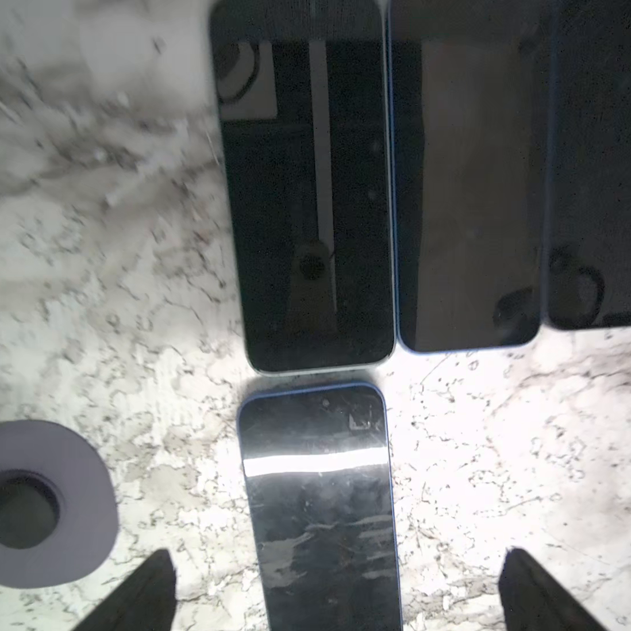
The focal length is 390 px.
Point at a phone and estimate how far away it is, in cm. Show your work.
Pixel: (313, 435)
Edge pixels: (255, 535), (393, 516)
Apparent span = sqrt((393 - 255)^2 + (535 - 516)^2) = 139 px
True span ≈ 7.0 cm
Distance from the camera = focal length * true span / apparent span = 390 * 7.0 / 139 = 19.6 cm
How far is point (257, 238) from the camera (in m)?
0.169
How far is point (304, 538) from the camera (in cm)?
19.5
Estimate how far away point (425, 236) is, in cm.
17.4
